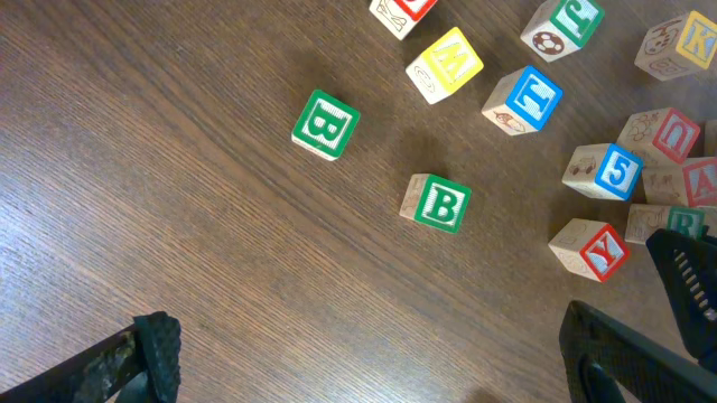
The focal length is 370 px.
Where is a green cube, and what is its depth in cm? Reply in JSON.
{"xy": [329, 118], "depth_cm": 20.7}
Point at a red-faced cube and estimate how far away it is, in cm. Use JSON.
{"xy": [590, 251], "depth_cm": 24.2}
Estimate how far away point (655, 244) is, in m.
0.247
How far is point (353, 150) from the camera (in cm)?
24.1
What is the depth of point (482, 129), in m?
0.255
